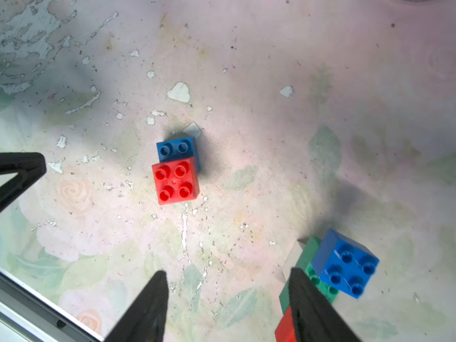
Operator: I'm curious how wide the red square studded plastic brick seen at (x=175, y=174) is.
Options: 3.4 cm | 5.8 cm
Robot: 3.4 cm
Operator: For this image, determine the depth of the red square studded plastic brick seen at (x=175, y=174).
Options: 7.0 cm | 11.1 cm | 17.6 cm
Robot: 17.6 cm
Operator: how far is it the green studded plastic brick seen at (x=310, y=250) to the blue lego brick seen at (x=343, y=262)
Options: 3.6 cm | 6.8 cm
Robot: 3.6 cm
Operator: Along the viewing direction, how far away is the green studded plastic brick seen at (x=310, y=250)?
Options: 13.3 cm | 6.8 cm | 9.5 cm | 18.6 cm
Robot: 18.6 cm
